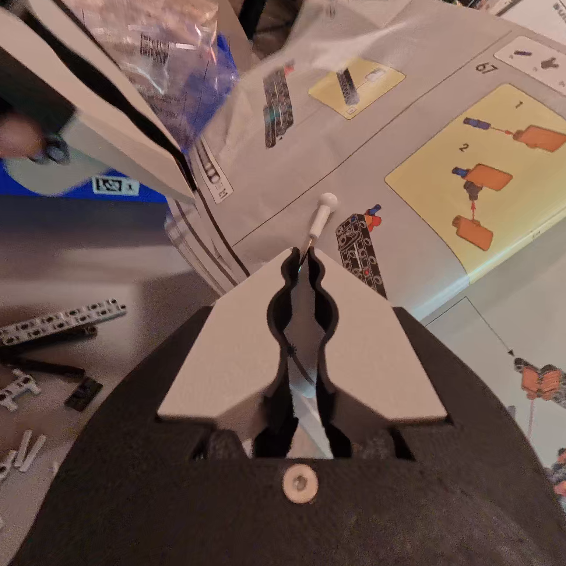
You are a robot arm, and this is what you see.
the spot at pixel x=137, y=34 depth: 291 mm
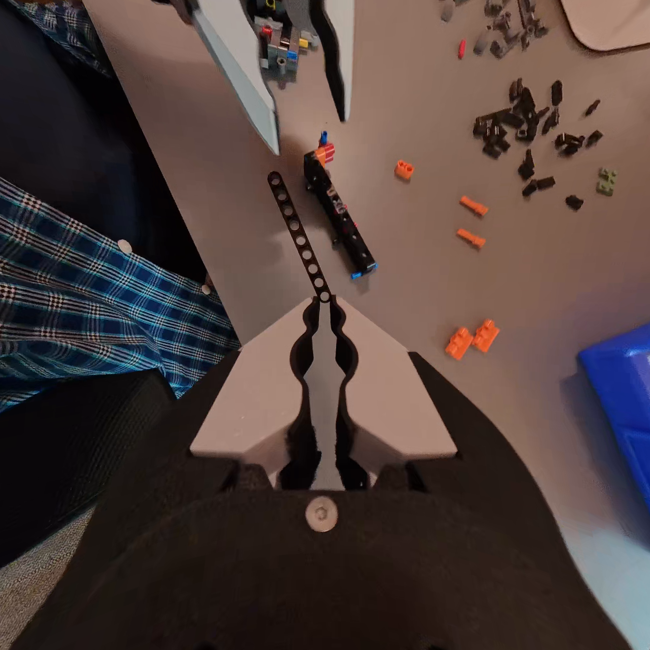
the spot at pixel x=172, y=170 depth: 224 mm
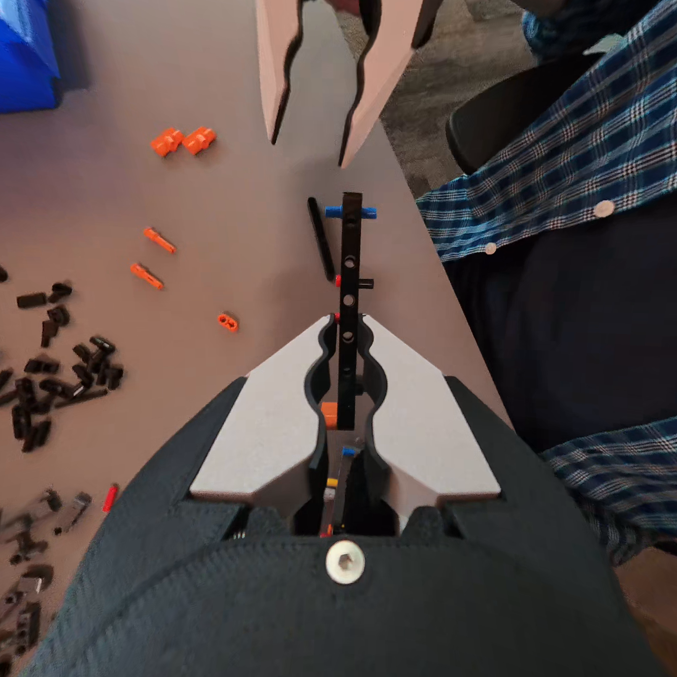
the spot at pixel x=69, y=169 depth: 251 mm
